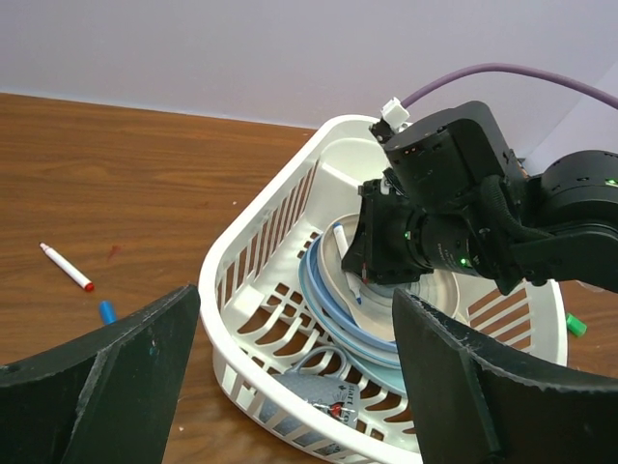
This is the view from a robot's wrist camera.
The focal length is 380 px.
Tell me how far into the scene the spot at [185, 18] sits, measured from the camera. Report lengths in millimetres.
That's 546 millimetres.

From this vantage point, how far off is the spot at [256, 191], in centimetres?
58.9 centimetres, roughly.

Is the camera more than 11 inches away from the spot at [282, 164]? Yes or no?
yes

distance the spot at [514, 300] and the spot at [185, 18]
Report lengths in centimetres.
Just about 59.9 centimetres.

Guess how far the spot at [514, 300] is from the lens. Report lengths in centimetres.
Roughly 47.2 centimetres.

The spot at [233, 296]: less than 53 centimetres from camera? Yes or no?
yes

